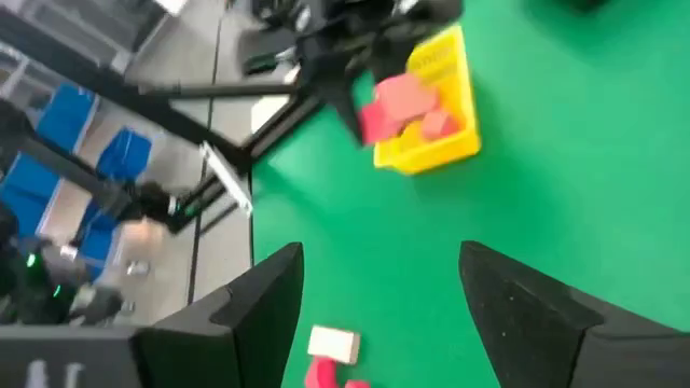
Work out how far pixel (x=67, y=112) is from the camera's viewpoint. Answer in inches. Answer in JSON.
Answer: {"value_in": 108}
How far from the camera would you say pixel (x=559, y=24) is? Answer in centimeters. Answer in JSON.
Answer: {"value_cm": 38}
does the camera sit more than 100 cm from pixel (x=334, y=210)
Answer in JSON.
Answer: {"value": false}
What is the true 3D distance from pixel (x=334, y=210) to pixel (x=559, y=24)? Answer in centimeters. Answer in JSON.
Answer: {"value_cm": 35}
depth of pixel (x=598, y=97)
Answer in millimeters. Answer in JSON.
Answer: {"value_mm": 324}
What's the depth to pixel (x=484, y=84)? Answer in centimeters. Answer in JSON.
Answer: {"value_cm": 41}
